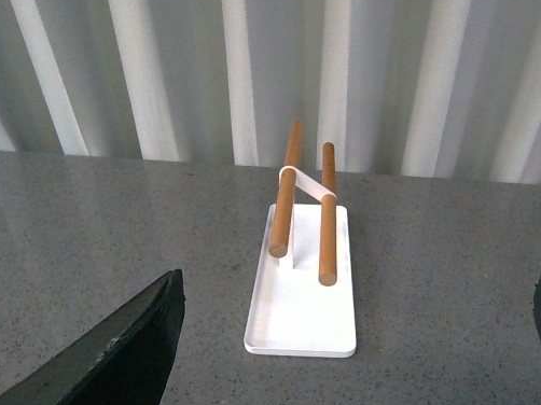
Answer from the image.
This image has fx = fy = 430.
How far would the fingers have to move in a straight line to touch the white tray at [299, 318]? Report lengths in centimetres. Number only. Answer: 35.6
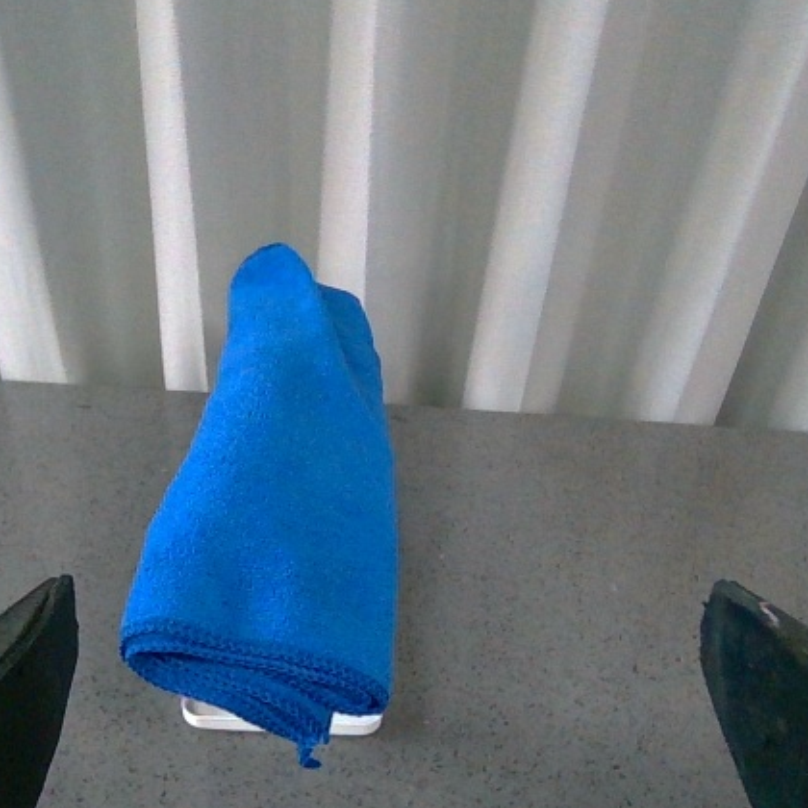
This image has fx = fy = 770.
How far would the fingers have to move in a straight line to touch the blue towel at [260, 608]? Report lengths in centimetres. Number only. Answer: 19.7
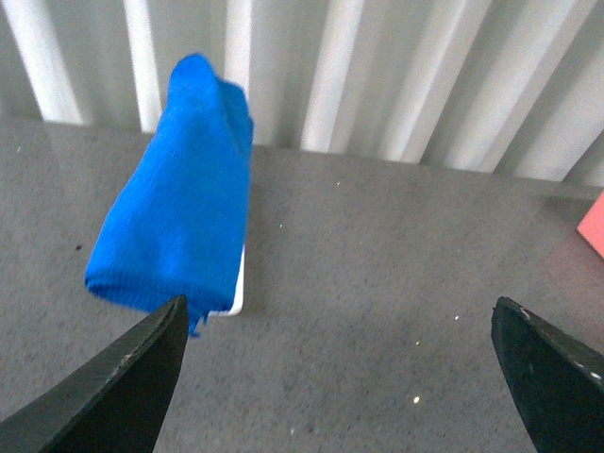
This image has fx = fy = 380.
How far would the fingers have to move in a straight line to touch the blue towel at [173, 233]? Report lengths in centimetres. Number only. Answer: 21.5
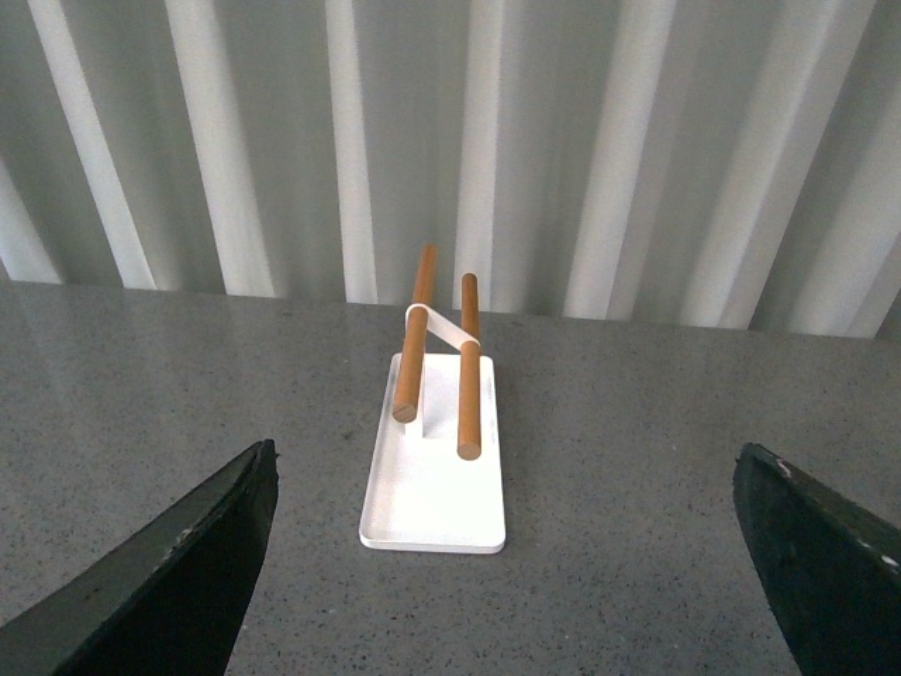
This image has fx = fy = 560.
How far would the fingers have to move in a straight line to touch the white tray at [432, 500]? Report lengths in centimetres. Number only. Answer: 35.9
